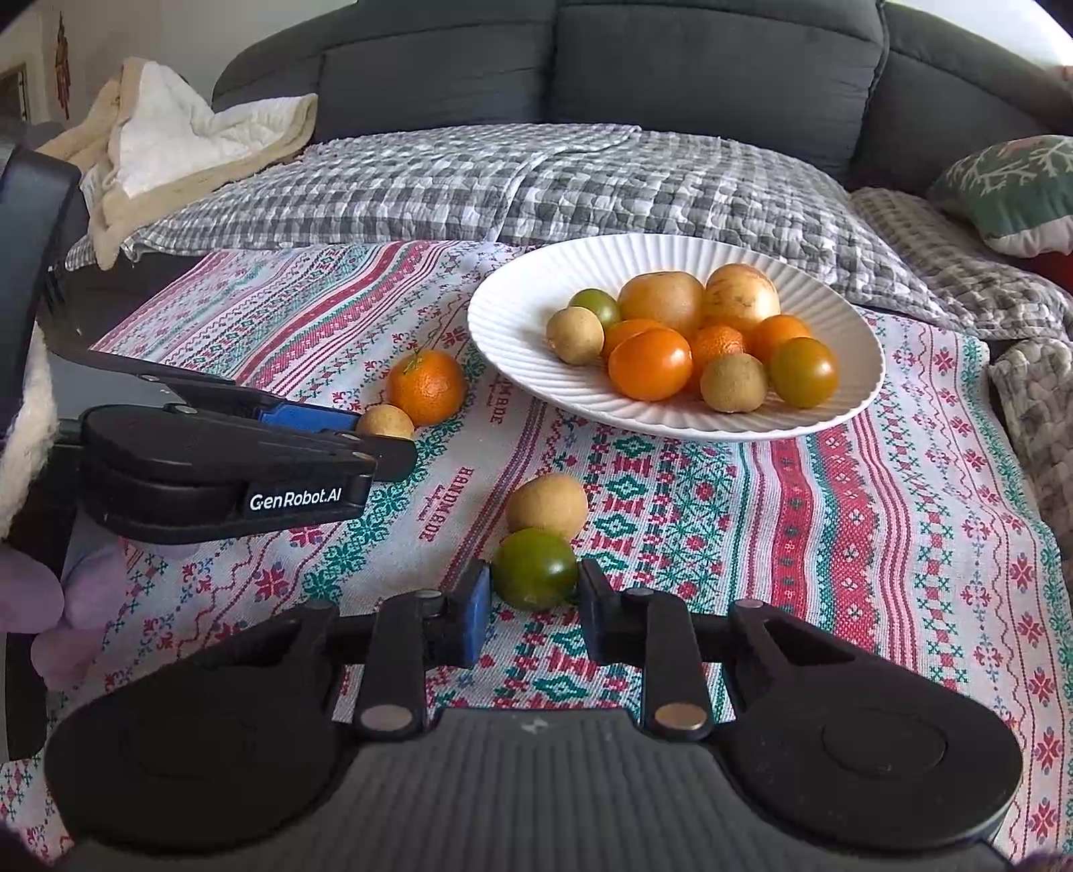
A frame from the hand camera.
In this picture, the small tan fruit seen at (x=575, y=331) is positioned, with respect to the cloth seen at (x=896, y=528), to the left.
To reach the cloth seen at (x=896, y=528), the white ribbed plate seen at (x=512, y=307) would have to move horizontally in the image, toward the right.
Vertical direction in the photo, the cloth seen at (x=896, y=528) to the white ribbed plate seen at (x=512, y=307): up.
